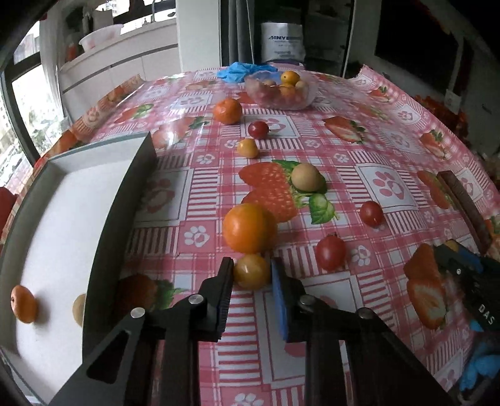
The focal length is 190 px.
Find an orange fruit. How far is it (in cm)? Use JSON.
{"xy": [249, 226], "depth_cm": 11.6}
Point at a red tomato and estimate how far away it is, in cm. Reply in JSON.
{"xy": [257, 130], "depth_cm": 21.5}
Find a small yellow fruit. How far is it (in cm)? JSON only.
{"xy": [289, 76], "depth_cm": 28.0}
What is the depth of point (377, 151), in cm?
22.9
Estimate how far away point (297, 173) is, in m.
0.16
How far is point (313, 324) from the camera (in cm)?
6.4
